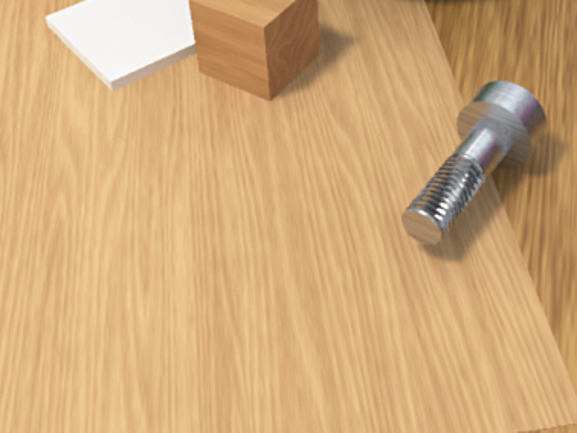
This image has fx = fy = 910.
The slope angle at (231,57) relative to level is 90°.
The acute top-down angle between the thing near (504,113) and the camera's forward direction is 39°.
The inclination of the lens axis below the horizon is 47°.
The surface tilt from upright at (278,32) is 0°.
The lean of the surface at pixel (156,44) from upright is 90°.
